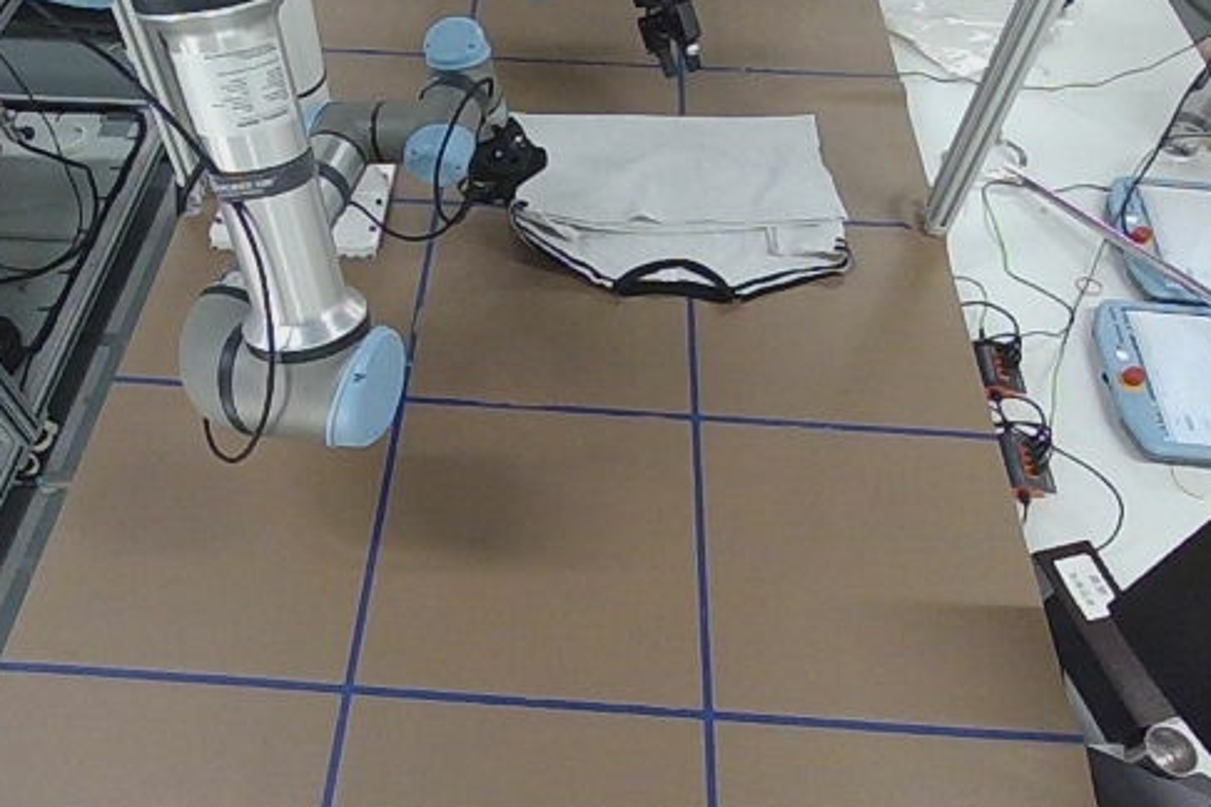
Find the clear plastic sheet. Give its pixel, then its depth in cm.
(960, 16), 197.2 cm
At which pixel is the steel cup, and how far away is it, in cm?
(1172, 745), 105.5 cm
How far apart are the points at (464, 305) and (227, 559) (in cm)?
49.6
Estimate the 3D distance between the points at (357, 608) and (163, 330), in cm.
53.3
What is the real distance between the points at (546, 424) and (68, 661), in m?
0.636
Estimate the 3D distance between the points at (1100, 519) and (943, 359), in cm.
29.8
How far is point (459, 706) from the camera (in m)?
1.011
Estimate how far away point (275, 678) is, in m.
1.030
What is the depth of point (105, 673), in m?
1.033
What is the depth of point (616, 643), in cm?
105.6
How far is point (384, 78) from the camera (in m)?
1.674
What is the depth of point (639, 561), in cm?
111.6
